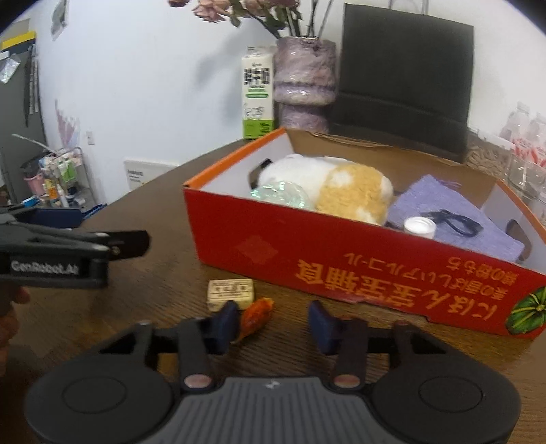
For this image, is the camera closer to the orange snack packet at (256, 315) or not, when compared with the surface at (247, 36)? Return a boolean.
True
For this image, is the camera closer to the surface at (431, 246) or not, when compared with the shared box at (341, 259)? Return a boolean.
True
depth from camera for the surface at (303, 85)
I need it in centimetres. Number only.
42.2
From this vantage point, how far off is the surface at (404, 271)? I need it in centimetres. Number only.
14.1
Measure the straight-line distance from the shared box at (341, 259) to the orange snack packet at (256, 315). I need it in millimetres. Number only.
63
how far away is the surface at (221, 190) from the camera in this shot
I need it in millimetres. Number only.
204
